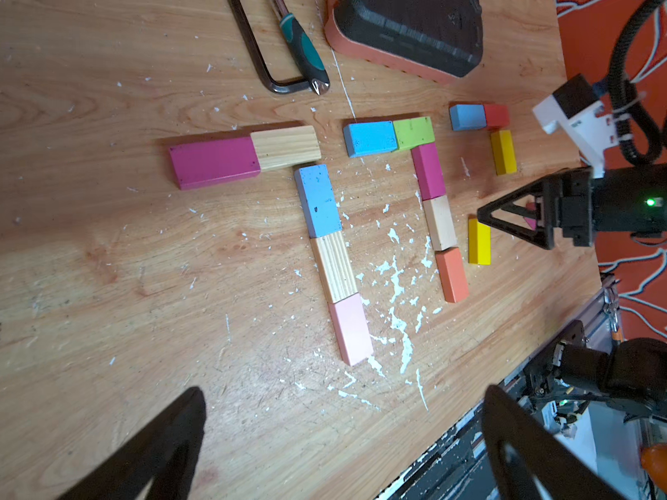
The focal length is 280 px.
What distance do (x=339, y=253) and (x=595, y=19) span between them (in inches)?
28.66

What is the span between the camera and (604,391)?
0.404 meters

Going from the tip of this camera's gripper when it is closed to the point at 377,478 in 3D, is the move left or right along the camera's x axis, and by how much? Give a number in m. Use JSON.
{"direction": "right", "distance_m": 0.044}

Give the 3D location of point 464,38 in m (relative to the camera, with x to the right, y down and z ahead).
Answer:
(0.145, -0.219, 0.297)

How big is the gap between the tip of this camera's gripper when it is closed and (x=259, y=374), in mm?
168

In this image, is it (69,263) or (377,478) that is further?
(377,478)

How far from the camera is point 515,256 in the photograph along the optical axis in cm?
42.7

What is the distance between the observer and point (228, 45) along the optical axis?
235 millimetres

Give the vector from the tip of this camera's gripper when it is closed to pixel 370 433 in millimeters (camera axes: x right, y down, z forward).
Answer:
(35, 130, 198)

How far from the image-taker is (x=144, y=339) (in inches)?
8.12

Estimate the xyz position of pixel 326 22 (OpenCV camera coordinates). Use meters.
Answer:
(-0.007, -0.218, 0.279)

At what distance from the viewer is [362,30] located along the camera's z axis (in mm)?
252

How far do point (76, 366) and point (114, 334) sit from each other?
2.5 centimetres

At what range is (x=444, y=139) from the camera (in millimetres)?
358

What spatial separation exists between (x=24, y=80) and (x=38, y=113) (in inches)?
0.77

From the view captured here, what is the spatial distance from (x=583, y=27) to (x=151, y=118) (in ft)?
2.650

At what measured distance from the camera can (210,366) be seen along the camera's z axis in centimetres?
22.5

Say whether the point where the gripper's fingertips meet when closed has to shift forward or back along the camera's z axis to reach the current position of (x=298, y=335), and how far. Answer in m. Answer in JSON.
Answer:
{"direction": "forward", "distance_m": 0.163}

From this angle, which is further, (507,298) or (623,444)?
(623,444)

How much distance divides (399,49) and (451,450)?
0.440 m

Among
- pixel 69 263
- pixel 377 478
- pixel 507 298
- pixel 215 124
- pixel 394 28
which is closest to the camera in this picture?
pixel 69 263

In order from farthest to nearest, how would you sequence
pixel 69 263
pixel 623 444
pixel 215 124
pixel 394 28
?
pixel 623 444 > pixel 394 28 > pixel 215 124 > pixel 69 263

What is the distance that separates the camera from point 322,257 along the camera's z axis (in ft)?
0.847

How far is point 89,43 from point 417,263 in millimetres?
335

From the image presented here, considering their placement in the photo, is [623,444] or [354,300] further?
[623,444]

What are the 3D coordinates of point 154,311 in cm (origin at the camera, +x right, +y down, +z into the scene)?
(-12.9, 4.2, 20.9)

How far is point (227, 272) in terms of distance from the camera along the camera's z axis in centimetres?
23.2
